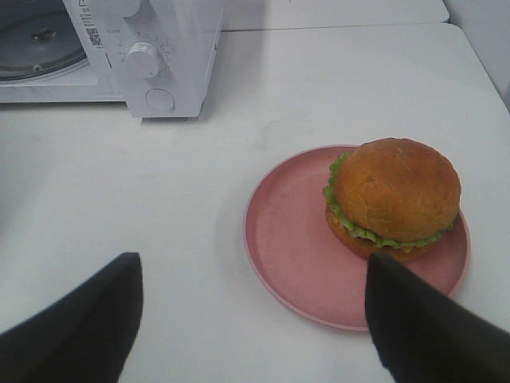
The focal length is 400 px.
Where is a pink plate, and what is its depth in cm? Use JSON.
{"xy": [304, 265], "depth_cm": 38.7}
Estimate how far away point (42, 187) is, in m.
0.487
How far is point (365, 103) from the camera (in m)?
0.551
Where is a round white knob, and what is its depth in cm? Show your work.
Location: (146, 63)
Endpoints: (132, 73), (156, 48)
Span in the image = √((156 - 132)² + (73 - 48)²) = 35 px
Physical span ≈ 4.1 cm
Distance from the camera = focal length · physical span / span in the image = 400 · 4.1 / 35 = 46.9 cm
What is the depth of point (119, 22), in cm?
43.4
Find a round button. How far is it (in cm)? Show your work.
Location: (158, 99)
Endpoints: (146, 99), (174, 99)
Span in the image = 174 - 146 = 28 px
Physical span ≈ 3.7 cm
Distance from the camera = focal length · physical span / span in the image = 400 · 3.7 / 28 = 52.9 cm
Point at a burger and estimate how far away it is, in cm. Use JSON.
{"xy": [392, 191], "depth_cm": 32.4}
